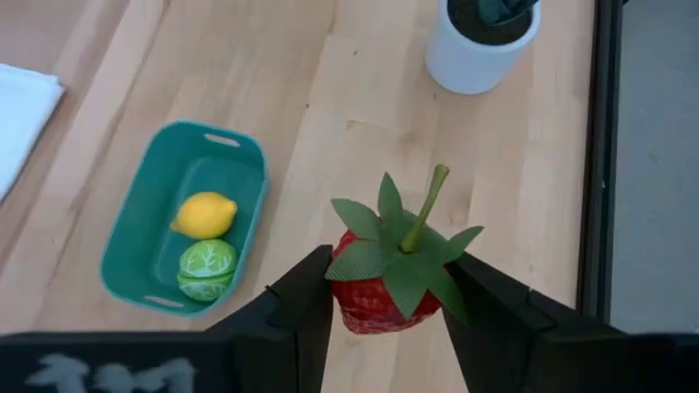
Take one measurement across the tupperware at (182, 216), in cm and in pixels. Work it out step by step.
Actual size ~ 10.9 cm
Endpoints: (125, 200), (254, 237)
Size in the image = sqrt((254 - 125)**2 + (237 - 200)**2) = 134 px
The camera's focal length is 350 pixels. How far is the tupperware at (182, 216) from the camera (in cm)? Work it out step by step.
Depth = focal length * actual size / size in the image = 350 * 10.9 / 134 = 28.5 cm
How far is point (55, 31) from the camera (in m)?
0.39
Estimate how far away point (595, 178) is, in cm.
34.7
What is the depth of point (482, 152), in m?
0.37
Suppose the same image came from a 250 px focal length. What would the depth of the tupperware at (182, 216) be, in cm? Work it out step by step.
Depth = focal length * actual size / size in the image = 250 * 10.9 / 134 = 20.3 cm
